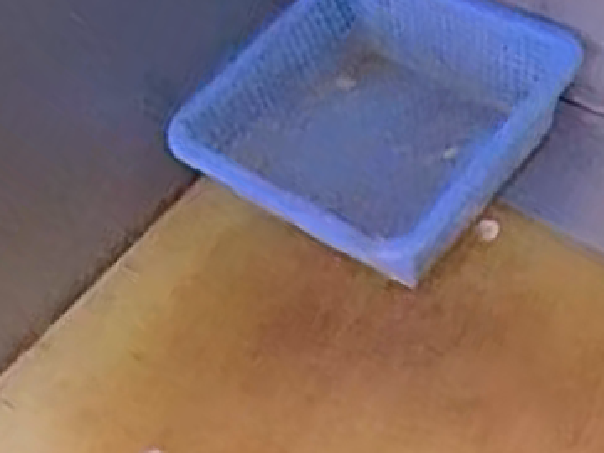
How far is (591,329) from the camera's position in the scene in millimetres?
655

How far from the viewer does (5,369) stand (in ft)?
2.36

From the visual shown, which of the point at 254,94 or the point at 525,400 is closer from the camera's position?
the point at 525,400

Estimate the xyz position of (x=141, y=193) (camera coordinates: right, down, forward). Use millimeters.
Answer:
(-90, -18, 748)

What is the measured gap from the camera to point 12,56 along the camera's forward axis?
0.64m

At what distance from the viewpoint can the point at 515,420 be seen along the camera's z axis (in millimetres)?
640

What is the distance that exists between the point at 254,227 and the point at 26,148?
0.13 meters

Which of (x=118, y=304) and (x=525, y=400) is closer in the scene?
(x=525, y=400)

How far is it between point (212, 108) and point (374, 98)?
4.09 inches

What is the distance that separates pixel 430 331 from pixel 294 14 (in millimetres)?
195

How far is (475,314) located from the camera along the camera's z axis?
2.231 feet

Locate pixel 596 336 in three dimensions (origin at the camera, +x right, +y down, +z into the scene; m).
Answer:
(0.151, 0.057, 0.653)

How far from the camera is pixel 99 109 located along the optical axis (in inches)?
27.62

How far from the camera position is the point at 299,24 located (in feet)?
2.41

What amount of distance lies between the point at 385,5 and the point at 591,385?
257mm

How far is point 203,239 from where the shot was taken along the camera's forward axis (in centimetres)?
74.0

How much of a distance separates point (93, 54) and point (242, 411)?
199 mm

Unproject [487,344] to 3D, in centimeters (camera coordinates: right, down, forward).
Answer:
(9.7, 6.2, 66.9)

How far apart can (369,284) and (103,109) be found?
0.556 feet

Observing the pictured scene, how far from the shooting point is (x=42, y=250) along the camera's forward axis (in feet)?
2.35
